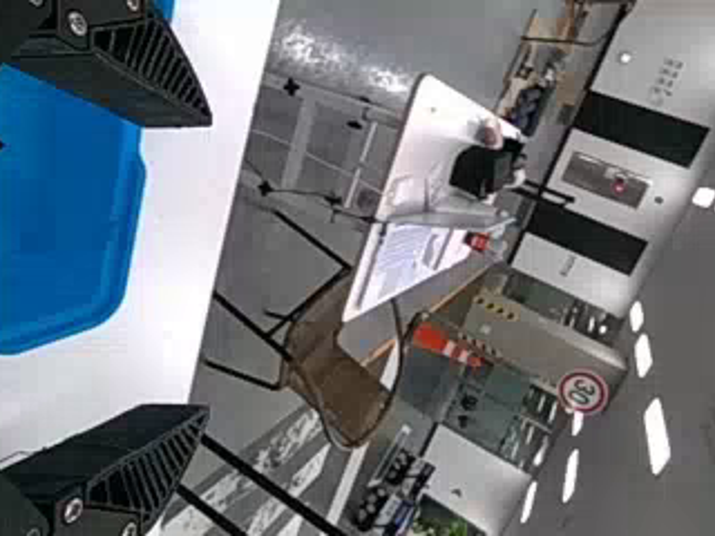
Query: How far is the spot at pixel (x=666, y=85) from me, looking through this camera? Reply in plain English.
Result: 23.6 ft.
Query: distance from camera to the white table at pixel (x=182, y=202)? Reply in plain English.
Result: 1.6 ft.
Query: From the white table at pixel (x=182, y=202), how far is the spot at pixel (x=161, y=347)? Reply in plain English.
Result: About 0.6 ft apart.
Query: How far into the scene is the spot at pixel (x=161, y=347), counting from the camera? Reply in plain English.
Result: Roughly 1.8 ft from the viewpoint.
